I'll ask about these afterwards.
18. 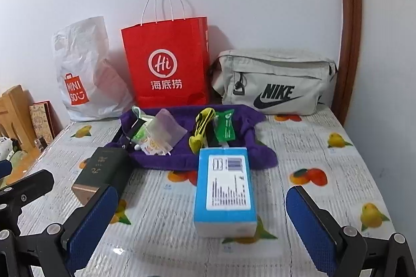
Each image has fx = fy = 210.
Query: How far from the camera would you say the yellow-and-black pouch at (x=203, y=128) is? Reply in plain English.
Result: Depth: 0.417 m.
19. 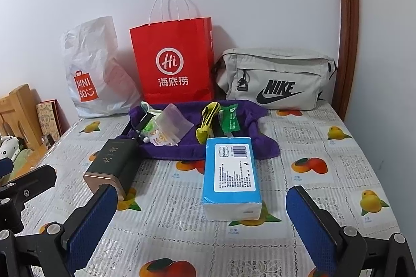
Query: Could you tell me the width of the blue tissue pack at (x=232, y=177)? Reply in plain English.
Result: Maybe 0.088 m.
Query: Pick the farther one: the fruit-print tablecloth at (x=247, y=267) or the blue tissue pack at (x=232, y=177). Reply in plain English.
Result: That's the blue tissue pack.
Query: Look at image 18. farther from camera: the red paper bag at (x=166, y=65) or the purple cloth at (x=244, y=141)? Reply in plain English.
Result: I'd go with the red paper bag.
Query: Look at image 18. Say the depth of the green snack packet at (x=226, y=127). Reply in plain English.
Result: Somewhere near 0.448 m.
